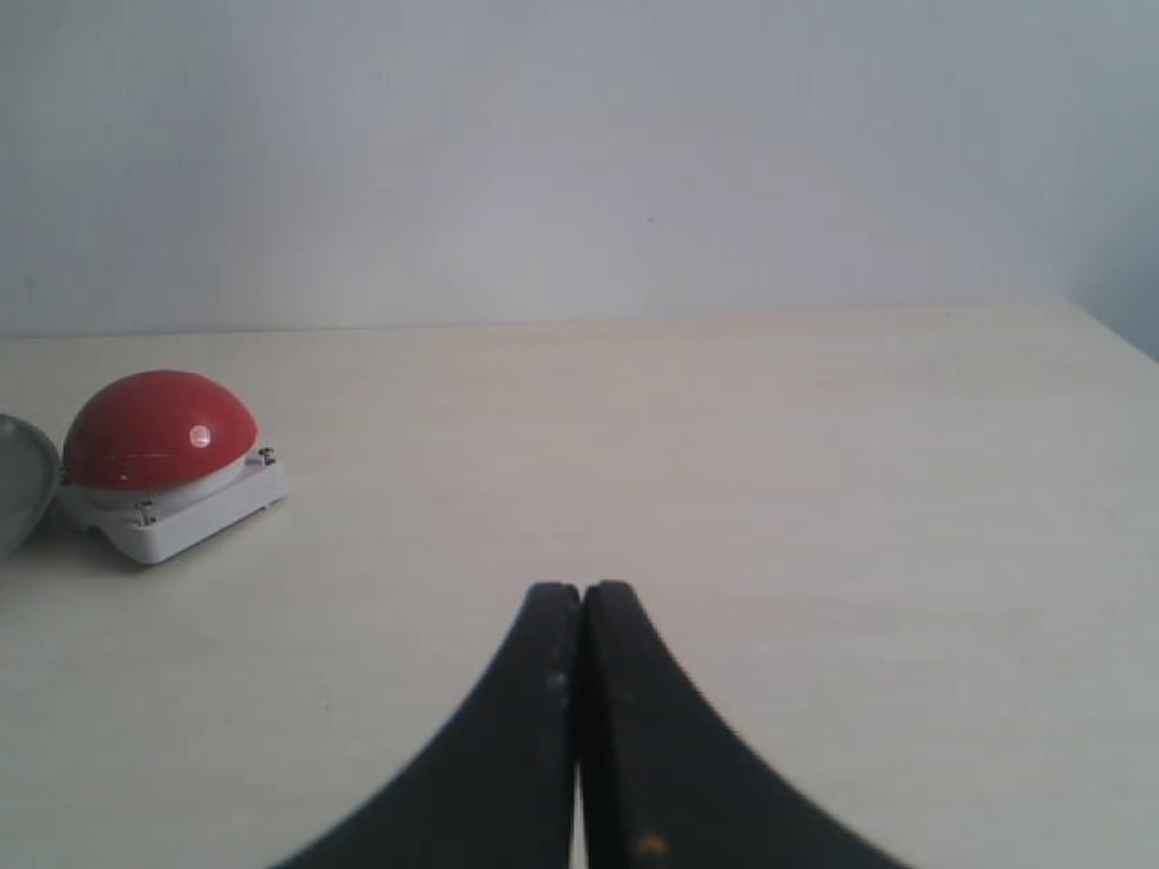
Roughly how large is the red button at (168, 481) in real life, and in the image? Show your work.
True span ≈ 9.4 cm
Edges: (115, 380), (201, 542)
Span in pixels = √((201 − 115)² + (542 − 380)²) = 183 px
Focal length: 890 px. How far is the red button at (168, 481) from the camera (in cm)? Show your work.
Depth = focal length × true span / span in pixels = 890 × 9.4 / 183 = 45.7 cm
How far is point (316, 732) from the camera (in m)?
0.353
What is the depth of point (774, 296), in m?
0.701
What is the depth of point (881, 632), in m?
0.397
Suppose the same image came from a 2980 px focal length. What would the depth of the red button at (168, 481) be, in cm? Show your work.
Depth = focal length × true span / span in pixels = 2980 × 9.4 / 183 = 153.1 cm
